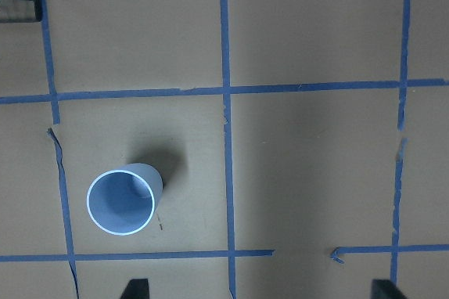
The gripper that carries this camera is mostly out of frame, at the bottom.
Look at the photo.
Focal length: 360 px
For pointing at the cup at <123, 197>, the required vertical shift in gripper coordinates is down.
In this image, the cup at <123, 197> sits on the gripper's left.
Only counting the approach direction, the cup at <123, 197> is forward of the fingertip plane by 34.4 cm.
